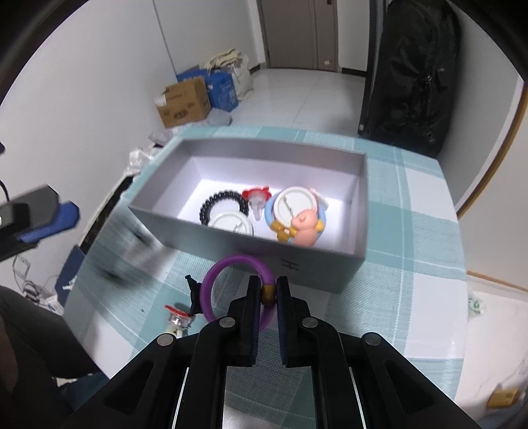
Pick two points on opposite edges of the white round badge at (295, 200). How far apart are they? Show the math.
Actual span ≈ 4.0 cm
Edge pixels: (274, 217), (309, 190)
Span in pixels = sqrt((309 - 274)^2 + (217 - 190)^2) = 44 px
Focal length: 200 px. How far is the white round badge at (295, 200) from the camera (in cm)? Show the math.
Depth = focal length * actual span / span in pixels = 200 * 4.0 / 44 = 18.2 cm
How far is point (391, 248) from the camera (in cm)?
16.0
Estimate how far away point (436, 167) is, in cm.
20.8
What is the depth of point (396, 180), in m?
0.20
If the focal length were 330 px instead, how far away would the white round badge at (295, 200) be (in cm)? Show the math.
Depth = focal length * actual span / span in pixels = 330 * 4.0 / 44 = 30.0 cm
